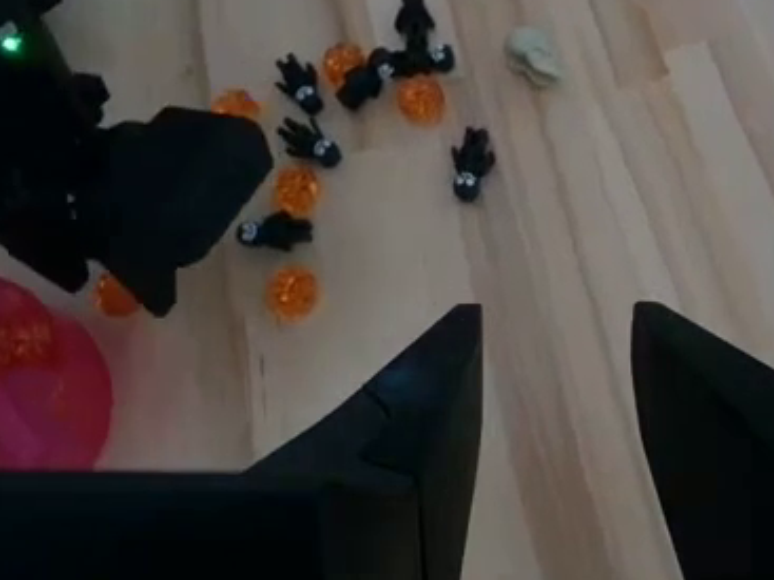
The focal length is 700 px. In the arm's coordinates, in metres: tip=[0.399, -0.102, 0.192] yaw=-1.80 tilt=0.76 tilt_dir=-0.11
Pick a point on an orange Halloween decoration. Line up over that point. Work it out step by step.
Orange Halloween decoration: pixel (296, 292)
Spot straight below the gripper: (567, 440)
Gap right in the image: about -0.123 m
Gap up in the image: about 0.067 m
Image right, in the arm's axes = (cos(yaw), sin(yaw)) = (cos(-1.80), sin(-1.80)) = (-0.227, -0.974)
Image up, in the arm's axes = (-sin(yaw), cos(yaw)) = (0.974, -0.227)
Move = gap right * image right + gap up * image up = -0.123 * (-0.227, -0.974) + 0.067 * (0.974, -0.227) = (0.093, 0.105) m
New position = tip + move = (0.399, -0.102) + (0.093, 0.105) = (0.492, 0.003) m
Distance to move = sqrt(0.093^2 + 0.105^2) = 0.140 m
Lined up already (within 0.02 m)? 0.140 >= 0.02, so no
